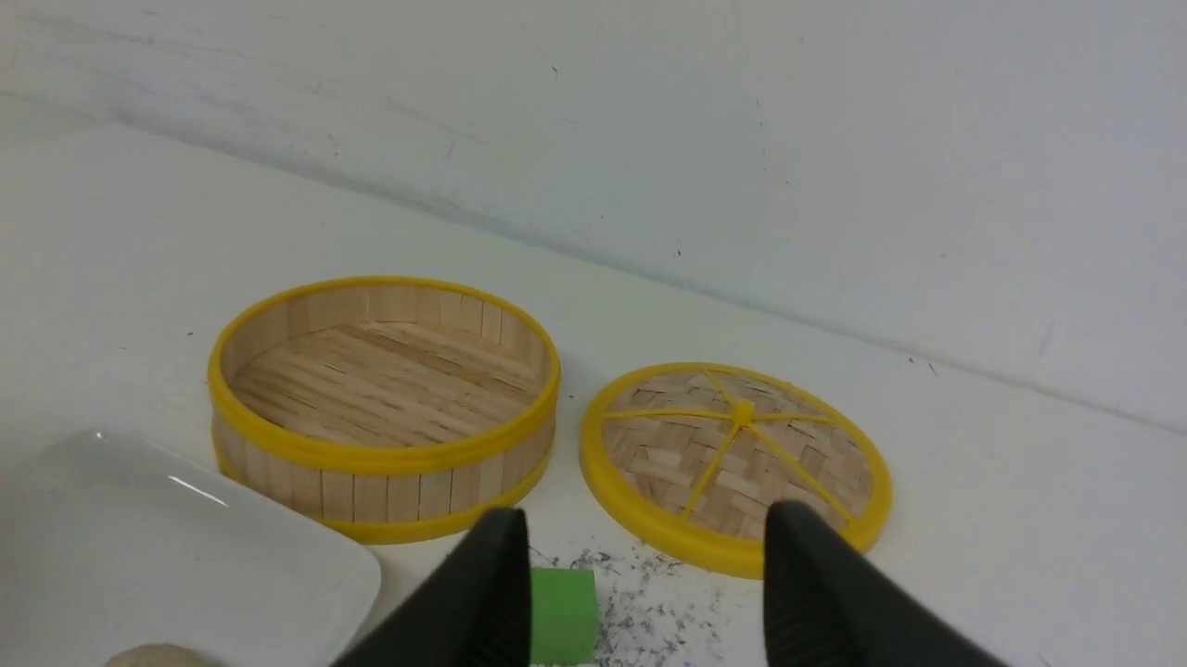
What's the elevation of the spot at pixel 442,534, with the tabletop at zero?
0.000 m
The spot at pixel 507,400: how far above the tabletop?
0.029 m
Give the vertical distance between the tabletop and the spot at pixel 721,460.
0.031 m
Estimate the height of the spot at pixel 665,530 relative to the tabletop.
0.015 m
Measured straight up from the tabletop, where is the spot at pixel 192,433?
0.000 m
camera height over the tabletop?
0.371 m
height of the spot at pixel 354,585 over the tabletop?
0.018 m
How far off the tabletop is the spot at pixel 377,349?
0.026 m
